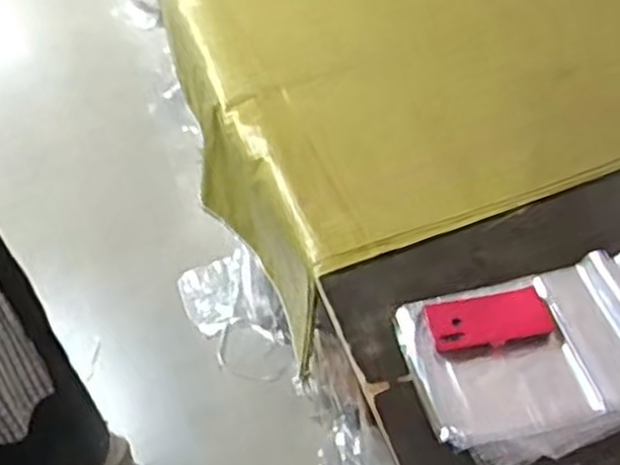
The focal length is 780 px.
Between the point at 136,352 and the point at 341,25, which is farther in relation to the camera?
the point at 136,352

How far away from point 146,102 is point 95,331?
84.8 centimetres

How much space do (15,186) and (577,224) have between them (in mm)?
1985

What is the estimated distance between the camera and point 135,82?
2.829 metres

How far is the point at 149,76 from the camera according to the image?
2.722 m

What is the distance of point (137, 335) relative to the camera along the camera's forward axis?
2.205 m

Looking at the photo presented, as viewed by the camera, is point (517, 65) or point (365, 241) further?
point (517, 65)

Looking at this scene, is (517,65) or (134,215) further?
(134,215)

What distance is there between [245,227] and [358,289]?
49.0 centimetres

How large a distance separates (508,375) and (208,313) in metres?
1.207

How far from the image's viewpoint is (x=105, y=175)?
2488mm

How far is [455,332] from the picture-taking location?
3.456ft

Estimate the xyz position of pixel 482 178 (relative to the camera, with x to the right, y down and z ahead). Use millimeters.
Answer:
(282, -87, 1266)

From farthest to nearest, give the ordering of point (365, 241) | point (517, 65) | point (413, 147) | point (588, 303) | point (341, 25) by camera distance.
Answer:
point (341, 25), point (517, 65), point (413, 147), point (365, 241), point (588, 303)

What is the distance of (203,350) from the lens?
2069 mm

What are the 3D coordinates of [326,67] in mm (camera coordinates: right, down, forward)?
(34, -327, 1561)

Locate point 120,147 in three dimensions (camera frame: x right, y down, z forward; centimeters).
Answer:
(-61.8, -27.6, 256.7)

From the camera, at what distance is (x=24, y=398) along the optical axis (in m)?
1.385

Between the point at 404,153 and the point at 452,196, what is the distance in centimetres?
14.8

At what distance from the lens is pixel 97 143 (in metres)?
2.634

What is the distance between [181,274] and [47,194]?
602 millimetres

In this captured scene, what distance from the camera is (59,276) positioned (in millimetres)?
2308

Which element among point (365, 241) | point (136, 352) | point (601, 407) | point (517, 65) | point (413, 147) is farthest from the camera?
point (136, 352)
